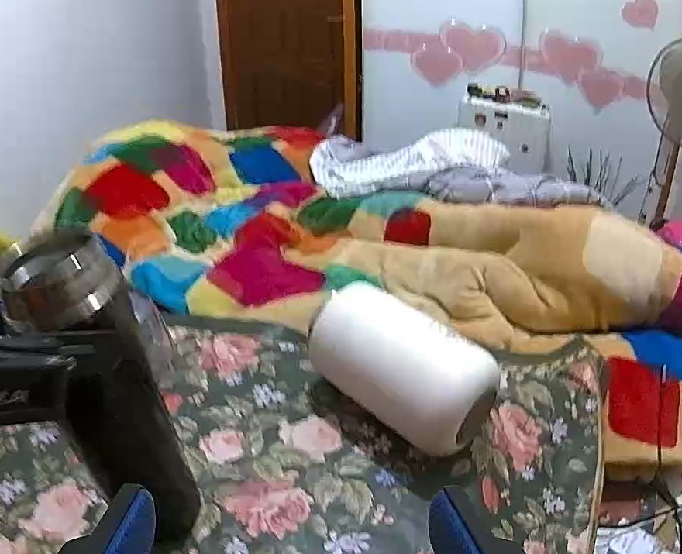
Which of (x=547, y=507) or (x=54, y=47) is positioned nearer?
(x=547, y=507)

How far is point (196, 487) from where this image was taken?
0.942 feet

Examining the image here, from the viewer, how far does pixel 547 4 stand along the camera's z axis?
1726mm

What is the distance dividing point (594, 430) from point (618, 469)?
0.129 meters

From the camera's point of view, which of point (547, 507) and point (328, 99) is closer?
point (547, 507)

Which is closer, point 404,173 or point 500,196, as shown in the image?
point 500,196

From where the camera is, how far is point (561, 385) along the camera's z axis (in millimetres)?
458

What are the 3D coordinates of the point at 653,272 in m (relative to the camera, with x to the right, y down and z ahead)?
(0.460, -0.031, 0.599)

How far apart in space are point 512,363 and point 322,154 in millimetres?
797

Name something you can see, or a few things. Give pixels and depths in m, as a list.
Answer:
- cup (116, 359): 0.200 m

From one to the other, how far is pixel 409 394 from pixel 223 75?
297.7 centimetres

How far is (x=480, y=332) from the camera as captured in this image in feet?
2.057

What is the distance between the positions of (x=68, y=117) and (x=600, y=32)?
90.26 inches

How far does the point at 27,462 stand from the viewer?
0.321 m

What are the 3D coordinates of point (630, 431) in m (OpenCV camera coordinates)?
(0.359, 0.166, 0.486)

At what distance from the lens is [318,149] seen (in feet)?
3.829

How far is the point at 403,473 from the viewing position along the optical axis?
327 mm

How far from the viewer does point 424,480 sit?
1.059 feet
